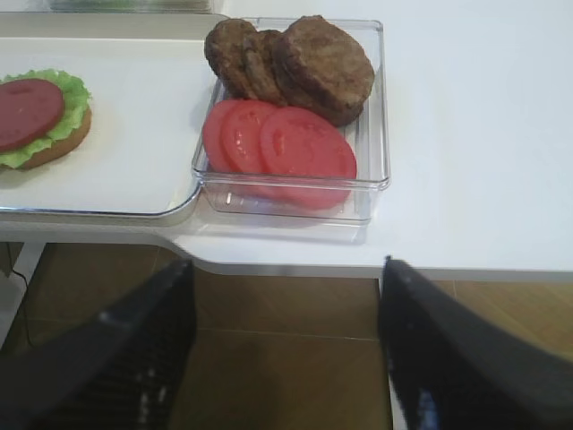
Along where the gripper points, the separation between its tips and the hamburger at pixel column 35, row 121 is nine inches.
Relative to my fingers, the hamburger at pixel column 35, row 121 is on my left.
